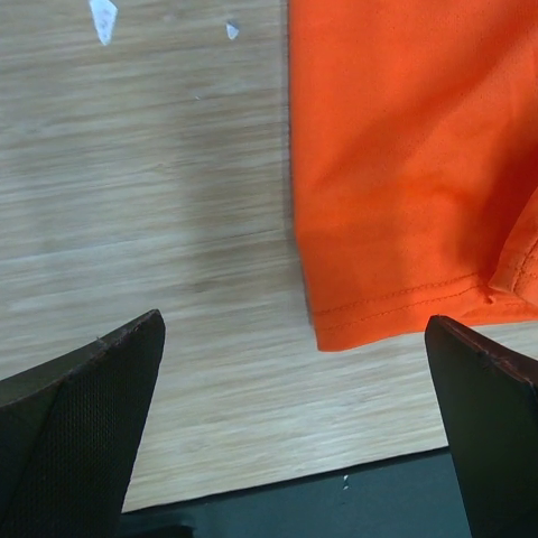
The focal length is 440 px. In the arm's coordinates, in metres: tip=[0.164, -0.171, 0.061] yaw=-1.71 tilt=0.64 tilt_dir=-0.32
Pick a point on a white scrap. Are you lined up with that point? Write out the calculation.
White scrap: pixel (103, 16)
Spot straight below the gripper: (283, 283)
Error right in the image: about -0.066 m
Error up in the image: about 0.106 m
Image right, in the arm's axes = (cos(yaw), sin(yaw)) = (cos(-1.71), sin(-1.71)) = (-0.139, -0.990)
Image up, in the arm's axes = (-sin(yaw), cos(yaw)) = (0.990, -0.139)
Move = error right * image right + error up * image up = -0.066 * (-0.139, -0.990) + 0.106 * (0.990, -0.139) = (0.114, 0.051) m
New position = tip + move = (0.164, -0.171) + (0.114, 0.051) = (0.278, -0.120) m
Length of the move = sqrt(0.114^2 + 0.051^2) = 0.125 m
Lined up (within 0.02 m)? 0.125 >= 0.02, so no
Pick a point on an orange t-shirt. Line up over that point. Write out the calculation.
Orange t-shirt: pixel (480, 140)
Spot straight below the gripper: (283, 283)
Error right in the image: about 0.082 m
Error up in the image: about 0.063 m
Image right, in the arm's axes = (cos(yaw), sin(yaw)) = (cos(-1.71), sin(-1.71)) = (-0.139, -0.990)
Image up, in the arm's axes = (-sin(yaw), cos(yaw)) = (0.990, -0.139)
Move = error right * image right + error up * image up = 0.082 * (-0.139, -0.990) + 0.063 * (0.990, -0.139) = (0.051, -0.090) m
New position = tip + move = (0.164, -0.171) + (0.051, -0.090) = (0.215, -0.261) m
Length of the move = sqrt(0.051^2 + (-0.090)^2) = 0.103 m
Lined up before moving (within 0.02 m)? 0.103 >= 0.02, so no
